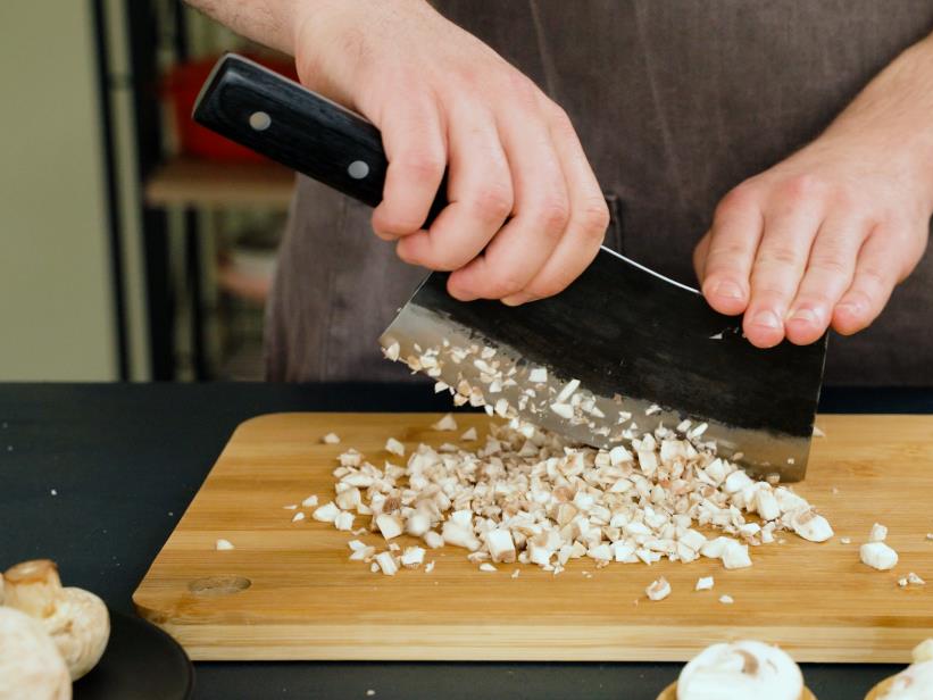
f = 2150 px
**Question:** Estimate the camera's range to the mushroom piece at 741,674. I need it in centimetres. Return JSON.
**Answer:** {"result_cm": 76.8}

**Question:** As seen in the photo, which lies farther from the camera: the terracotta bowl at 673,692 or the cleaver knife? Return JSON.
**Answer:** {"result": "cleaver knife"}

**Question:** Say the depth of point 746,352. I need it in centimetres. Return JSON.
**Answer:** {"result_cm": 103.5}

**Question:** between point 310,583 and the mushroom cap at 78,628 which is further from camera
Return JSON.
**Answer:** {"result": "point 310,583"}

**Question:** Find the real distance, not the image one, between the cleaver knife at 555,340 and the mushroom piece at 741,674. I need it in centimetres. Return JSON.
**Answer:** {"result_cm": 29.6}

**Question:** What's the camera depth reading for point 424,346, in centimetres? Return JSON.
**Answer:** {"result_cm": 101.8}

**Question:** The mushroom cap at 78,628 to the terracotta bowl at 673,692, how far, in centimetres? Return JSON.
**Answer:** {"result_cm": 21.7}

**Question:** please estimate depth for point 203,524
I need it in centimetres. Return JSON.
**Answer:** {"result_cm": 97.7}

